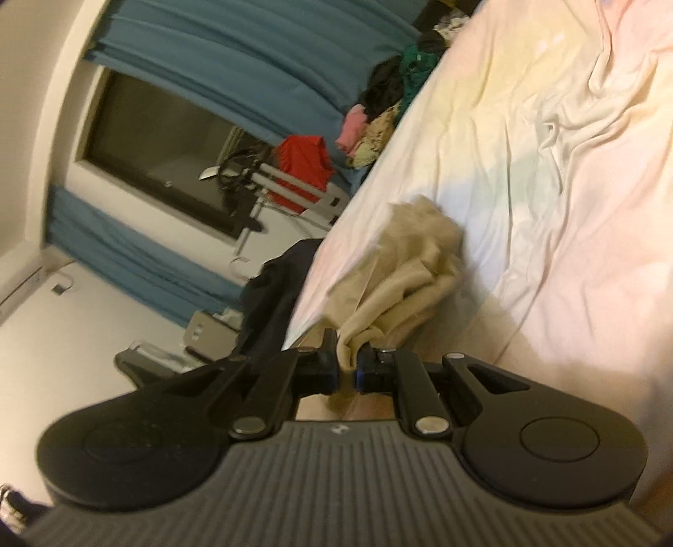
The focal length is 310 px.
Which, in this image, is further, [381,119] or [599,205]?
[381,119]

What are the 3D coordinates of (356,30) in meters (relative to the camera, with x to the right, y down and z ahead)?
(0.079, -1.207, 1.304)

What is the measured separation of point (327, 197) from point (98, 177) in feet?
5.36

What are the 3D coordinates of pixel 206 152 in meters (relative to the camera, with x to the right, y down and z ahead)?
(-0.849, -0.690, 1.757)

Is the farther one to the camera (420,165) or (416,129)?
(416,129)

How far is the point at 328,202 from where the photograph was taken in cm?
143.3

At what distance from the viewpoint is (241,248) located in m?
1.93

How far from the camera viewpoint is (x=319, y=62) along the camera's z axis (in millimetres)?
1371

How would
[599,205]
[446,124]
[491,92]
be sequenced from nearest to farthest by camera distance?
[599,205] → [491,92] → [446,124]

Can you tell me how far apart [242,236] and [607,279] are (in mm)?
1925

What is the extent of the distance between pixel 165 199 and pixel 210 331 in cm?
97.9

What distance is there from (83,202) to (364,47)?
2067mm

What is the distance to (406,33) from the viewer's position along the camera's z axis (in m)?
1.32

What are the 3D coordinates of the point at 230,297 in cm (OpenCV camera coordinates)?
(-75.0, 23.9, 200.8)

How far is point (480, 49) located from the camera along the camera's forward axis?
17.79 inches

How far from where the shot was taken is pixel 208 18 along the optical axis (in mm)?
1182

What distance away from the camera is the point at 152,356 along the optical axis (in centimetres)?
164.3

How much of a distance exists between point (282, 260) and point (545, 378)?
2.211 feet

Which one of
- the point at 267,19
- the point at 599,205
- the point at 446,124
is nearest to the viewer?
the point at 599,205

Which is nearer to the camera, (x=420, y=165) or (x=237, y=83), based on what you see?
(x=420, y=165)

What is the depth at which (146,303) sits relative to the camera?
1.93 m

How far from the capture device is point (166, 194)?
71.93 inches

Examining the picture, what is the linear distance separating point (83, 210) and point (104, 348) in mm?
966
